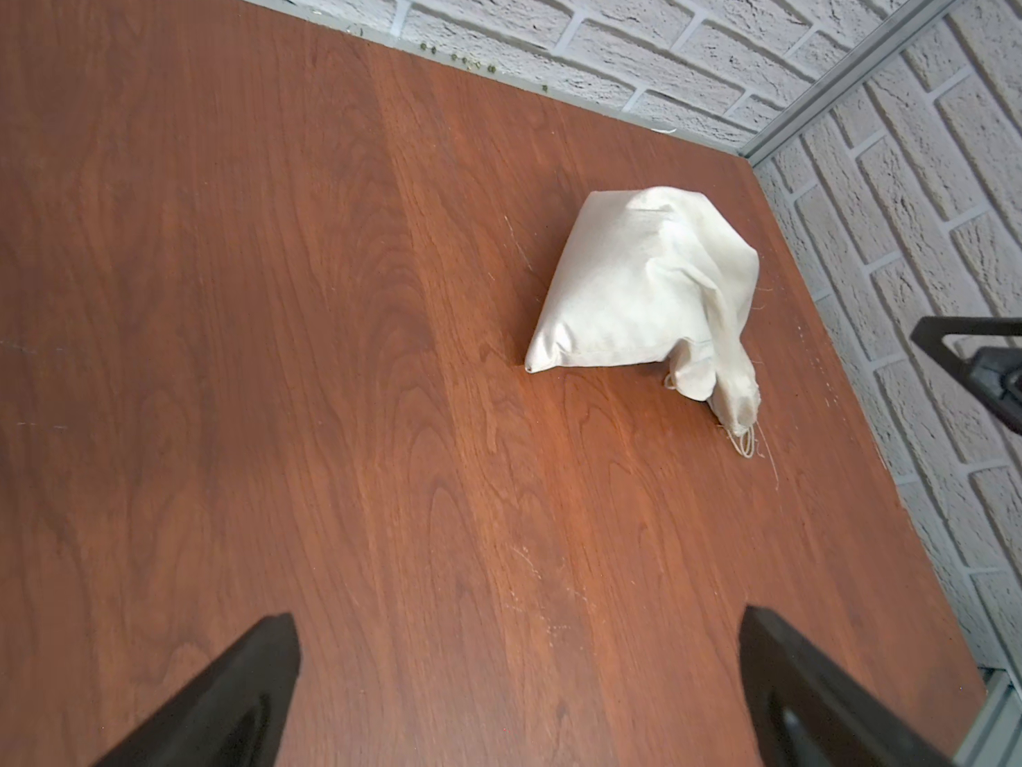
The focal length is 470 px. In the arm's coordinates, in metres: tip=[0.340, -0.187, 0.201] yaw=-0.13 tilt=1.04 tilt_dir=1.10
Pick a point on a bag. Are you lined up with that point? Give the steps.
Bag: pixel (649, 297)
Where the gripper would land if lowered vertically: (341, 627)
Gap right in the picture ~ 0.153 m
Gap up in the picture ~ 0.185 m
Picture right, in the arm's axes = (cos(yaw), sin(yaw)) = (cos(-0.13), sin(-0.13)) = (0.992, -0.130)
Picture up, in the arm's axes = (-sin(yaw), cos(yaw)) = (0.130, 0.992)
Move = gap right * picture right + gap up * picture up = 0.153 * (0.992, -0.130) + 0.185 * (0.130, 0.992) = (0.176, 0.164) m
Goal = tip + move = (0.340, -0.187) + (0.176, 0.164) = (0.516, -0.023) m
Length of the move = sqrt(0.176**2 + 0.164**2) = 0.241 m
Lined up (within 0.02 m)? 0.241 >= 0.02, so no
